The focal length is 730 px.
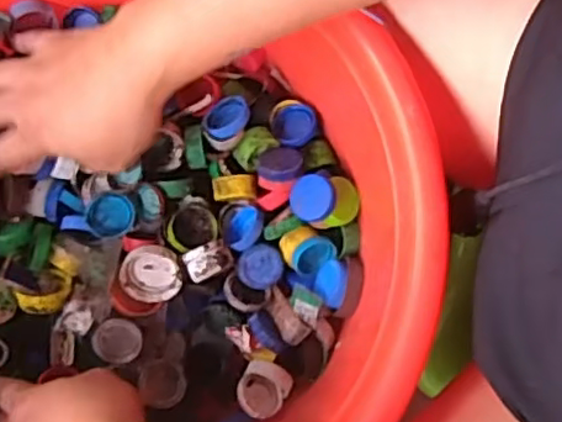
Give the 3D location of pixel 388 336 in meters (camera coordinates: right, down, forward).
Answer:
(0.056, 0.065, 0.382)

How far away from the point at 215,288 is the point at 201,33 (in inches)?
7.79

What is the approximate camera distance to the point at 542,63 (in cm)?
35.8

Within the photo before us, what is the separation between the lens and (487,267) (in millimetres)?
391

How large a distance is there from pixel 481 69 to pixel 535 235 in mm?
117

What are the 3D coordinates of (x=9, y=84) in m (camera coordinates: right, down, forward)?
(-0.160, -0.074, 0.429)

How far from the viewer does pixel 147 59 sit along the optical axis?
370 millimetres

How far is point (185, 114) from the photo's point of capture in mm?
501

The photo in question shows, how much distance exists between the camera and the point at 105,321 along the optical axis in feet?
1.609

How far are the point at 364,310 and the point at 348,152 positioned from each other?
10.7cm

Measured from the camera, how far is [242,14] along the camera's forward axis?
349mm

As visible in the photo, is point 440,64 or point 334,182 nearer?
point 440,64

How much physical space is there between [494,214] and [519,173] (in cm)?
3.3

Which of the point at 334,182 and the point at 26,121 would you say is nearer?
the point at 26,121

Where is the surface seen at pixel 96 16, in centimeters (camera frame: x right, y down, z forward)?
(-12.8, -13.5, 50.5)

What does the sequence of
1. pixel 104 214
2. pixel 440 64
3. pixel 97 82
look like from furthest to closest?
pixel 104 214 > pixel 440 64 > pixel 97 82

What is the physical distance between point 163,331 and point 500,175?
10.19 inches

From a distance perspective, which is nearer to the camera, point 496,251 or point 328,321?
point 496,251

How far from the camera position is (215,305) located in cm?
50.0

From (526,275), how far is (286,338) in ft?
0.595

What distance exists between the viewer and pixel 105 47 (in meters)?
0.382

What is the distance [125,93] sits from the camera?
0.381 meters

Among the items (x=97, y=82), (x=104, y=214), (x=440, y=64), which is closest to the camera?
(x=97, y=82)
